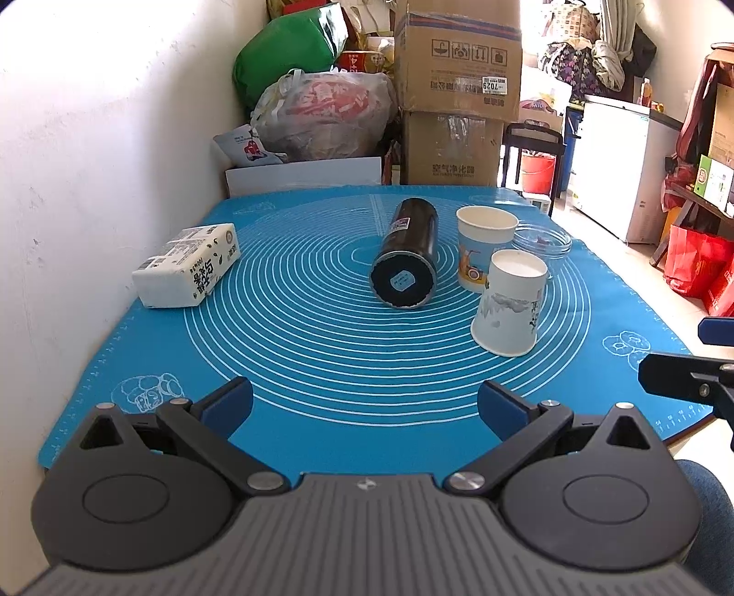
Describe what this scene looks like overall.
A gripper with two dark fingers faces a table covered by a blue mat with white curved lines, on which a few household items stand or lie. Behind the table are stacked boxes and full bags, with a white wall on the left. On the right, the floor of the room is visible, with a white appliance and some red bags.
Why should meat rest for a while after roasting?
Resting lets the juices settle back through the meat, so less runs out when it is carved.
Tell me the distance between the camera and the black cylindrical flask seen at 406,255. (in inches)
approximately 12.7in
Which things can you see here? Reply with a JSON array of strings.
["blue mat", "white packet with dark print", "black cylindrical flask", "two paper cups", "clear round container", "cardboard boxes", "green bag", "clear plastic bag", "red bags", "red bucket", "black stool", "white appliance", "gripper"]
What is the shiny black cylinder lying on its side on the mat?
It looks like a black flask or bottle.
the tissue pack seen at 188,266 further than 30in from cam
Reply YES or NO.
NO
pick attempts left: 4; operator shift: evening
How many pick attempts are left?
4 attempts
